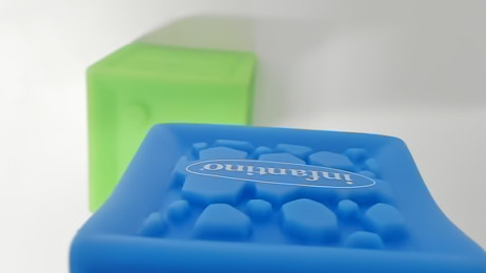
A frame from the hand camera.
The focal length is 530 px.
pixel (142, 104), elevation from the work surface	5 centimeters
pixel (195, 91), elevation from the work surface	5 centimeters
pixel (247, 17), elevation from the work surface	0 centimeters
